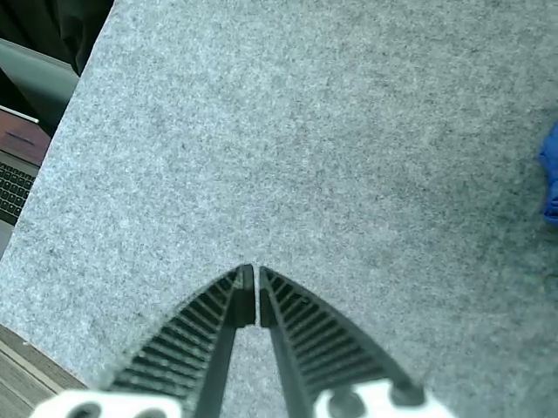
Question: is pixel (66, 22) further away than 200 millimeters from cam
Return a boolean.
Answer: true

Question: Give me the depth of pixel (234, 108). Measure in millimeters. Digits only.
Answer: 325

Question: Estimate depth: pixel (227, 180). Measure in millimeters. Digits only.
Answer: 320

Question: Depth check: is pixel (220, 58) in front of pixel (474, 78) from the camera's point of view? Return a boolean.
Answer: false

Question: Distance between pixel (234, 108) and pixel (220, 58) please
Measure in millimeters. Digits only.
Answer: 47

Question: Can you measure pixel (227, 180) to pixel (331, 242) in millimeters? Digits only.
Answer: 98

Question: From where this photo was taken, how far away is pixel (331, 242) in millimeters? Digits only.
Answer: 291

